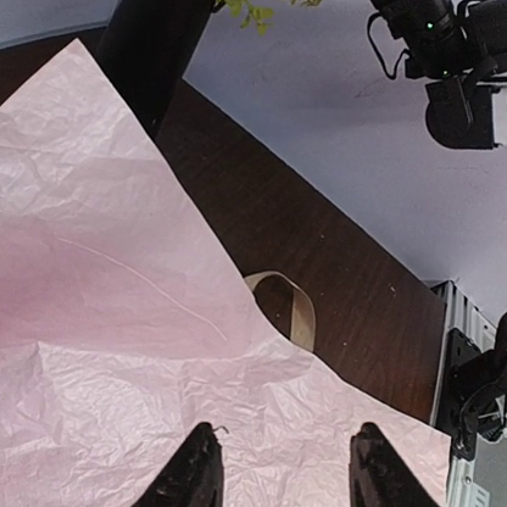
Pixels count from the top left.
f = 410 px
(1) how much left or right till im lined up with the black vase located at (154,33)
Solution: 109 mm left, more or less.
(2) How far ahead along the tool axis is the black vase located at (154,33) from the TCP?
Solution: 274 mm more.
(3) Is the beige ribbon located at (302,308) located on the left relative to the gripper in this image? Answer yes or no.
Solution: No.
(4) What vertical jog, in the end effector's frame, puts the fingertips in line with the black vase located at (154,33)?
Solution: About 110 mm up.
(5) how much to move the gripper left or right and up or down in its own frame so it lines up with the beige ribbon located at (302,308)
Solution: You'd move 18 mm right and 162 mm down.
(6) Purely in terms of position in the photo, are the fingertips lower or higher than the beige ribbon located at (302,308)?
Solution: In the photo, the fingertips appear lower than the beige ribbon located at (302,308).
